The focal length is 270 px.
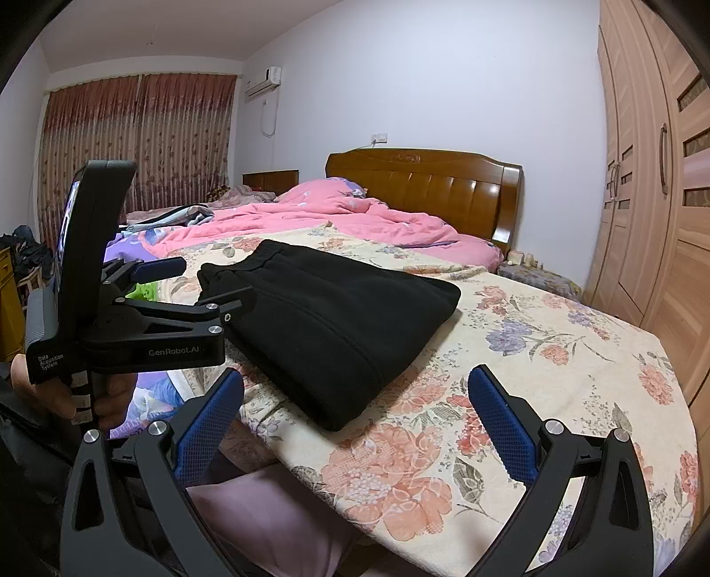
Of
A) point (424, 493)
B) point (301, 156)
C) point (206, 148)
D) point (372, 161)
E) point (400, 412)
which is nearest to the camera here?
point (424, 493)

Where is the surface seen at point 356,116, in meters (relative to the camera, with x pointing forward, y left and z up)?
(2.230, -0.006, 1.706)

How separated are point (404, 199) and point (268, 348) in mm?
1939

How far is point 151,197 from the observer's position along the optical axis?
312.3cm

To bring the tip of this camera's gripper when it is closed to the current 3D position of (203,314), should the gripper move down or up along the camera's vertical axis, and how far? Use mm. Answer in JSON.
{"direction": "up", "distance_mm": 26}

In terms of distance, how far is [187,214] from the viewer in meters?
1.004

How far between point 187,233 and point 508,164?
74.51 inches

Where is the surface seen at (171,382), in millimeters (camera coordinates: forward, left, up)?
(340, 286, -137)

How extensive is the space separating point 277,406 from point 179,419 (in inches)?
6.59

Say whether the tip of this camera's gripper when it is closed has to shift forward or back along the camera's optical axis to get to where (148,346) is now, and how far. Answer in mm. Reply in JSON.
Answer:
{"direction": "back", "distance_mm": 29}

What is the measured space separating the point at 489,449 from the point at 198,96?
16.833ft

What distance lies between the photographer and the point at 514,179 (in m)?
1.455

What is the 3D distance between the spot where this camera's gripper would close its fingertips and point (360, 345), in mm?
102

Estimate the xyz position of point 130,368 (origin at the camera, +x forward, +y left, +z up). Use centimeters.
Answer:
(9.6, 11.0, -3.6)

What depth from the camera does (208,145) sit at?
3.526 meters

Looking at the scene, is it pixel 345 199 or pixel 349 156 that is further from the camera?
pixel 349 156

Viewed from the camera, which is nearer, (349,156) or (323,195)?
(323,195)

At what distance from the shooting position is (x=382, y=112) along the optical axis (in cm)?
204.0

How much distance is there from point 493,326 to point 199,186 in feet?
15.206

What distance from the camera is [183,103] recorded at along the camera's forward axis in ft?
9.427

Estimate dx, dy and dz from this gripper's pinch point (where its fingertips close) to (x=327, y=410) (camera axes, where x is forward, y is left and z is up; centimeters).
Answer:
(5.8, 2.2, -4.8)

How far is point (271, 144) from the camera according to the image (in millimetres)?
3185

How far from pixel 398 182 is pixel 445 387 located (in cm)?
199.6

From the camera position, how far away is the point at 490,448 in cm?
18.3

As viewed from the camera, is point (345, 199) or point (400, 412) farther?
point (345, 199)

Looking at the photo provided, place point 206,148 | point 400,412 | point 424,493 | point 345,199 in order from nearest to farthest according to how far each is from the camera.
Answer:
1. point 424,493
2. point 400,412
3. point 345,199
4. point 206,148

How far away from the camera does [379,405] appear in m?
0.235
